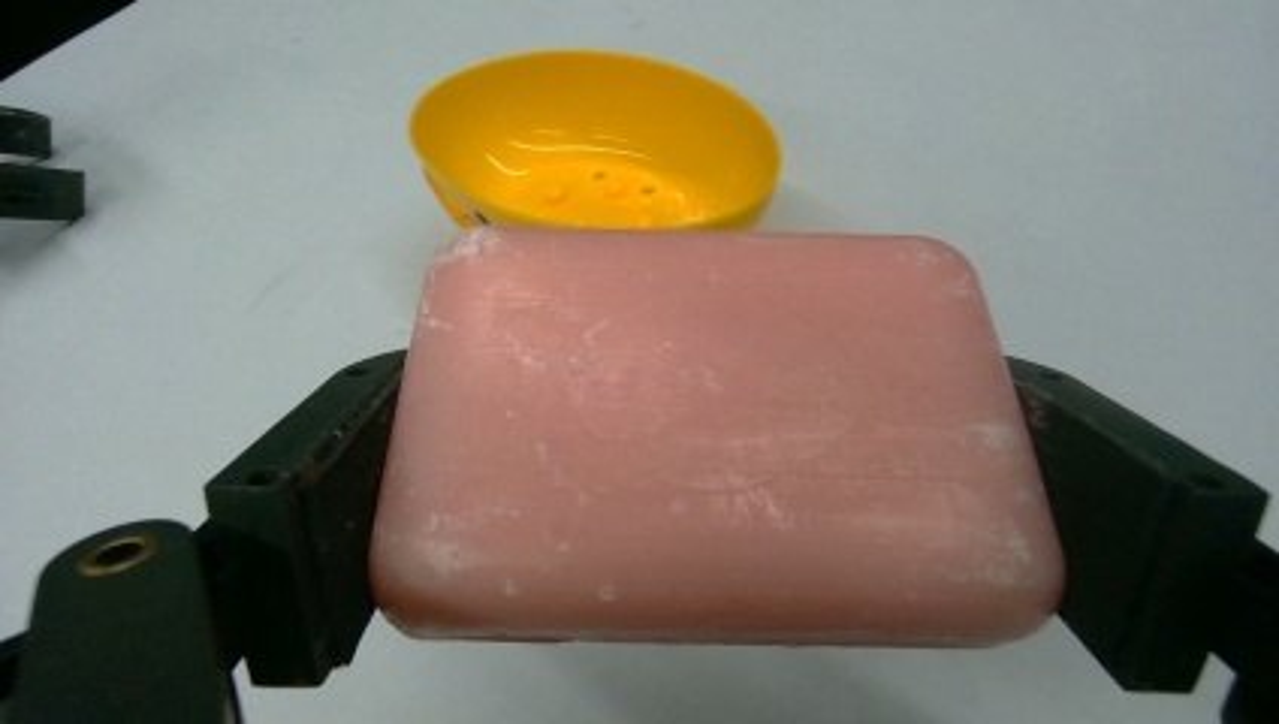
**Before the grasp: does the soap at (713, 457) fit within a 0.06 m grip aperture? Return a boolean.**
true

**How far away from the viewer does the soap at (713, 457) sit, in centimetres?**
around 7.0 cm

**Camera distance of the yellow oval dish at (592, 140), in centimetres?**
around 23.5 cm

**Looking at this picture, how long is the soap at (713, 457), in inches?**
around 2.8 in

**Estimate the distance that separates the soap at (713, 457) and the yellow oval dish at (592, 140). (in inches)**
around 7.5 in

